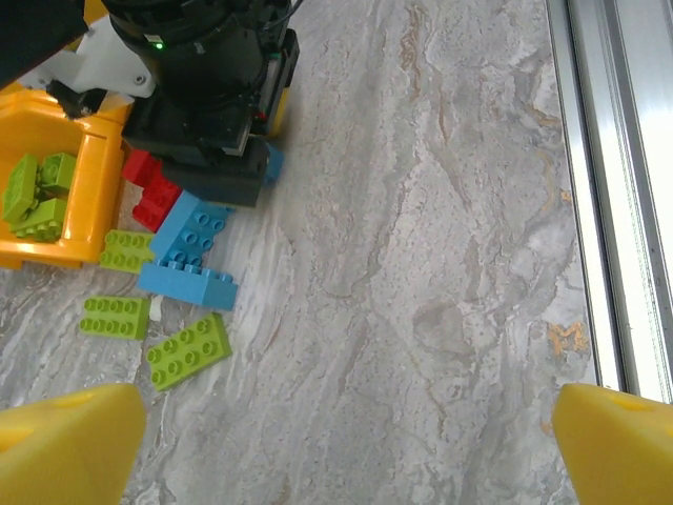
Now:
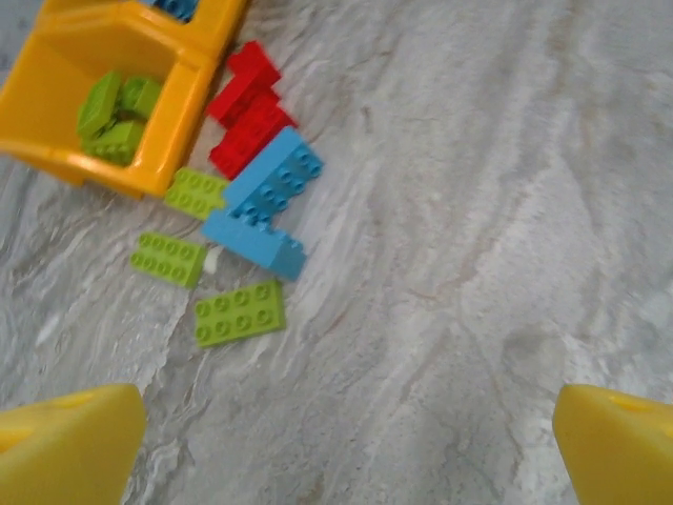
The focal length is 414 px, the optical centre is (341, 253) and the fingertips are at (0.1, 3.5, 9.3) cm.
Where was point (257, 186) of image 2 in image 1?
[178, 233]
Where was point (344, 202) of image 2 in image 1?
[260, 230]
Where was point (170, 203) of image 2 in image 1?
[107, 265]
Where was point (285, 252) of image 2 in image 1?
[215, 286]
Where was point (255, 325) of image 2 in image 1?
[203, 358]
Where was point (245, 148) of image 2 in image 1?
[163, 201]
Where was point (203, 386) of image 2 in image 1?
[169, 426]
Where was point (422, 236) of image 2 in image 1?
[330, 244]
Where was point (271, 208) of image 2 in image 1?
[198, 249]
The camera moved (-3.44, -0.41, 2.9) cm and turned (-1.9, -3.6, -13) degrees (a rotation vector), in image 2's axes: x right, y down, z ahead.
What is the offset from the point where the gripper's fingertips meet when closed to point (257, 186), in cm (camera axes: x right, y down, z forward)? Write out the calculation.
Match in image 1: (178, 233)
Lens distortion: small
Without the rotation = (178, 233) rotated by (1.9, 3.6, 13) degrees = (217, 187)
Disparity in x = 217 − 257 = -40 px
Pixels from centre = 217 − 341 = -124 px
Depth = (focal length × move right − pixels from centre × move ahead) / disparity = (414 × (-3.44) − (-124) × 2.9) / (-40) = (-1424.16 − (-359.6)) / (-40) = -1064.56 / (-40) = 26.6 cm
Right of the camera = (x − centre x) × depth / focal length = (257 − 341) × 26.6 / 414 = -5.4 cm
Down from the camera = (y − centre y) × depth / focal length = (186 − 253) × 26.6 / 414 = -4.3 cm
From the fingertips = (right, down, depth) − fingertips = (-5.4, -4.3, 26.6) − (0.1, 3.5, 9.3) = (-5.5, -7.8, 17.3) cm
Between the fingers? no
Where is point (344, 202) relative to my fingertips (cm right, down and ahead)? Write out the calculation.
Match in image 1: (260, 230)
Lens distortion: small
Without the rotation = (260, 230) rotated by (1.9, 3.6, 13) degrees = (295, 202)
Disparity in x = 295 − 344 = -49 px
Pixels from centre = 295 − 341 = -46 px
Depth = (focal length × move right − pixels from centre × move ahead) / disparity = (414 × (-3.44) − (-46) × 2.9) / (-49) = (-1424.16 − (-133.4)) / (-49) = -1290.76 / (-49) = 26.3 cm
Right of the camera = (x − centre x) × depth / focal length = (344 − 341) × 26.3 / 414 = 0.2 cm
Down from the camera = (y − centre y) × depth / focal length = (202 − 253) × 26.3 / 414 = -3.2 cm
From the fingertips = (right, down, depth) − fingertips = (0.2, -3.2, 26.3) − (0.1, 3.5, 9.3) = (0.1, -6.7, 17.0) cm
Between the fingers? no
